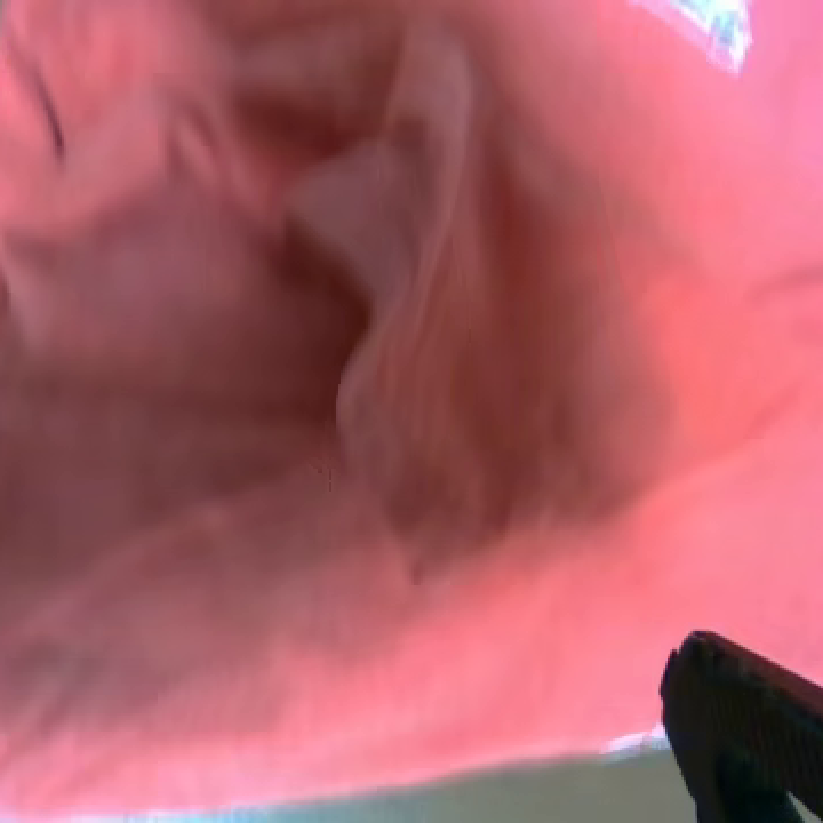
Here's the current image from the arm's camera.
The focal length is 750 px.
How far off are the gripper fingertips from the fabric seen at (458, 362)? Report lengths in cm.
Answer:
I'd put it at 10.8 cm.
